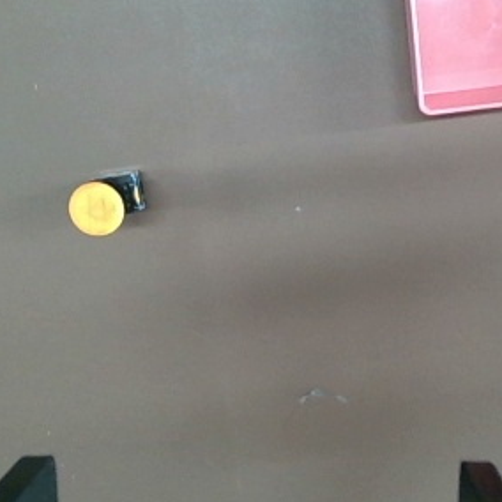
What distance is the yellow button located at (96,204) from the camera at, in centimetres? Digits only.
48.5
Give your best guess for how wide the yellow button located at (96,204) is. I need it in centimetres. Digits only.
4.0
